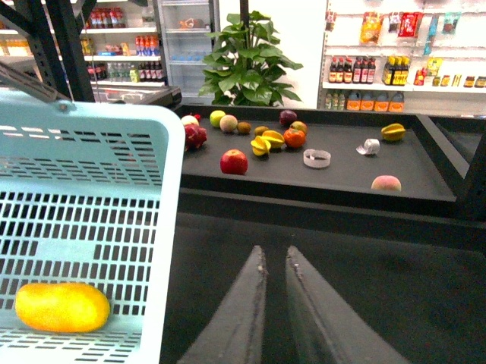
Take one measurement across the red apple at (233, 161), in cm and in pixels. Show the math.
Physical span ≈ 9.0 cm
Opposite edges: (220, 161), (247, 161)
Apparent span = 247 - 220 = 27 px
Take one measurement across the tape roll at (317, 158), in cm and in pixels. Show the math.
Physical span ≈ 9.5 cm
Opposite edges: (303, 158), (330, 158)
Apparent span = 330 - 303 = 27 px
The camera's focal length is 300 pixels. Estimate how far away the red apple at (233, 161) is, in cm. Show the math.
Depth = focal length * physical span / apparent span = 300 * 9.0 / 27 = 100.0 cm
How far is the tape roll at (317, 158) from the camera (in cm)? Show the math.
Depth = focal length * physical span / apparent span = 300 * 9.5 / 27 = 105.6 cm
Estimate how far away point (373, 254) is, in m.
0.690
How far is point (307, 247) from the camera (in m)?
0.711
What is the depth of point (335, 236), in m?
0.746
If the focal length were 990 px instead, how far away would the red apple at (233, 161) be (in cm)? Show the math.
Depth = focal length * physical span / apparent span = 990 * 9.0 / 27 = 330.0 cm
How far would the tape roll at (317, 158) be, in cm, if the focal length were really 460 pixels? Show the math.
Depth = focal length * physical span / apparent span = 460 * 9.5 / 27 = 161.9 cm
